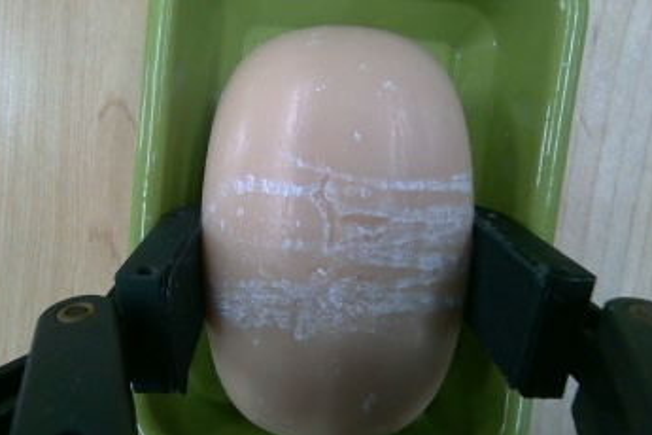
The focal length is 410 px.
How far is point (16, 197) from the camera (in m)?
0.133
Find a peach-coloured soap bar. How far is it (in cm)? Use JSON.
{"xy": [337, 190], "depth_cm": 7.3}
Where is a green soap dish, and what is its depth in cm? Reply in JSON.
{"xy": [505, 42], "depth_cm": 9.5}
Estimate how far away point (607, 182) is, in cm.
11.6
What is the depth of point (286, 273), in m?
0.076
